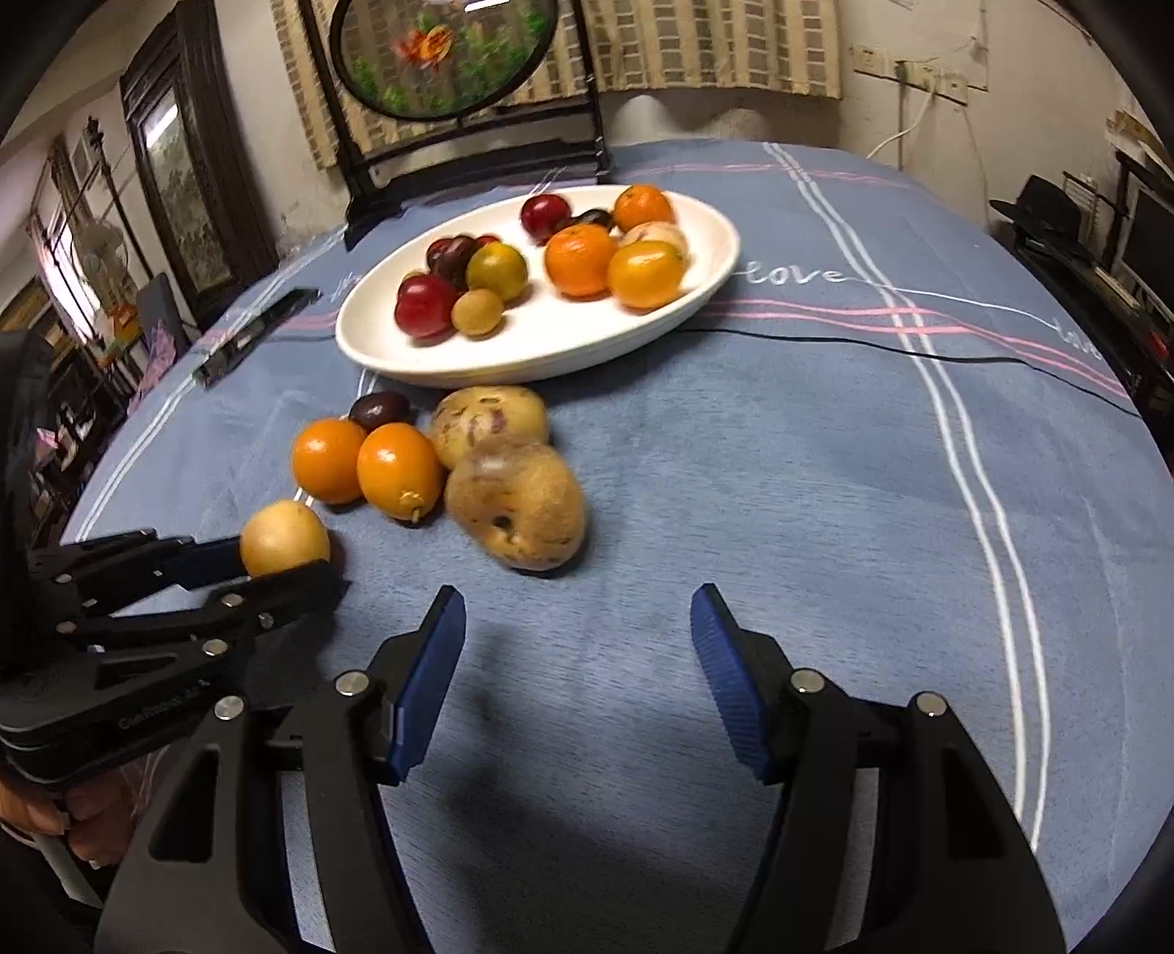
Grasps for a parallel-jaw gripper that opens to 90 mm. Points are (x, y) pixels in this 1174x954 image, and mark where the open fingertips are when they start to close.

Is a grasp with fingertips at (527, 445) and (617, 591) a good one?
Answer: No

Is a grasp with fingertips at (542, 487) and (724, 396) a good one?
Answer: No

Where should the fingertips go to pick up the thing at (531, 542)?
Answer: [[433, 586], [615, 464]]

